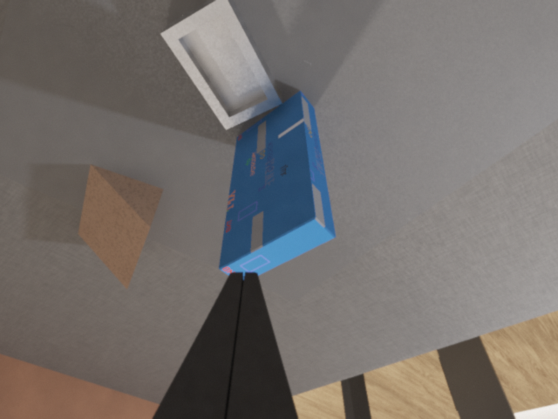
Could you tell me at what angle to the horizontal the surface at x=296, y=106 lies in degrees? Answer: 90°
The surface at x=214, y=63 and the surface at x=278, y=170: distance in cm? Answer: 10 centimetres
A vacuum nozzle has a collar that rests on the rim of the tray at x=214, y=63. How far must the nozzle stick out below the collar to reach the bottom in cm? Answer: 1 centimetre
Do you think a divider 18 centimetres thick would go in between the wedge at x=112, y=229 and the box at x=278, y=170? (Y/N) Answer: N
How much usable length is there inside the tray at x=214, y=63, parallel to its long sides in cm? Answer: 7 centimetres
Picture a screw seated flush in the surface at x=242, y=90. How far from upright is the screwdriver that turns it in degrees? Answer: 0°
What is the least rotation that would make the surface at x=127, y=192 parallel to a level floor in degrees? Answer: 90°
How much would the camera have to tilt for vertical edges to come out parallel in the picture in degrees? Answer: 47°
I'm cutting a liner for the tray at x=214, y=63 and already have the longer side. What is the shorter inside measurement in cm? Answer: 4 centimetres
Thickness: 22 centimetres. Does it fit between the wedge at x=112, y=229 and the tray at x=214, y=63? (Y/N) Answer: N
